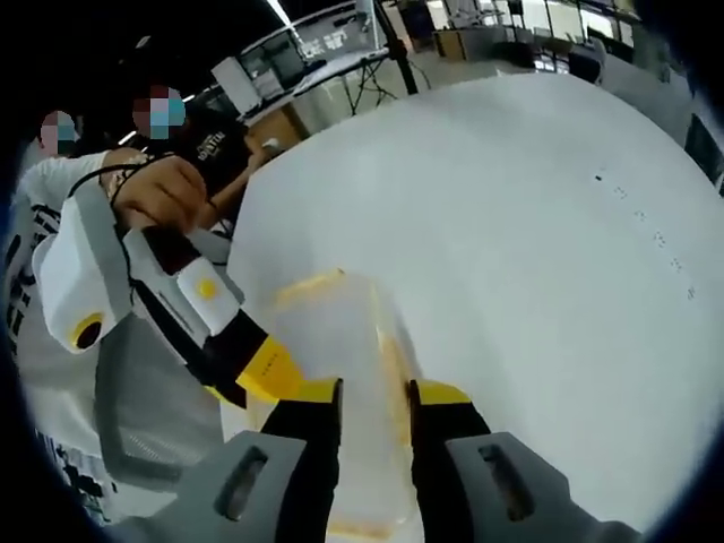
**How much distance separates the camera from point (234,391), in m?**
~0.136 m

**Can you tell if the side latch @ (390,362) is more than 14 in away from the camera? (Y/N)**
N

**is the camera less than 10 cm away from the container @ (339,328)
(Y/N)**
N

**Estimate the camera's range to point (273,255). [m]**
~0.329 m

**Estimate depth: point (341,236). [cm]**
~29.2 cm

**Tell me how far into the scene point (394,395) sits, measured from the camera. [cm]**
~17.8 cm

